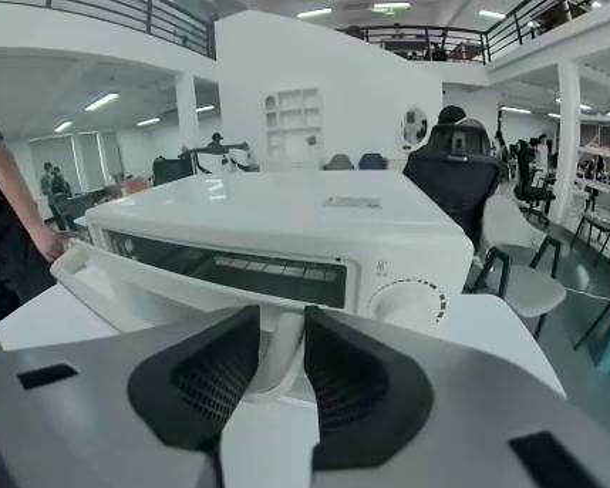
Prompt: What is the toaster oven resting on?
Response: a white table

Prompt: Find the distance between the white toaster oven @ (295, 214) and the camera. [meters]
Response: 0.18 m

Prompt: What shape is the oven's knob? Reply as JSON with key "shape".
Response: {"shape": "round"}

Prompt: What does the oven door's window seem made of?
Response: glass

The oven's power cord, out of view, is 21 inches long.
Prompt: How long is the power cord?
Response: 21 inches

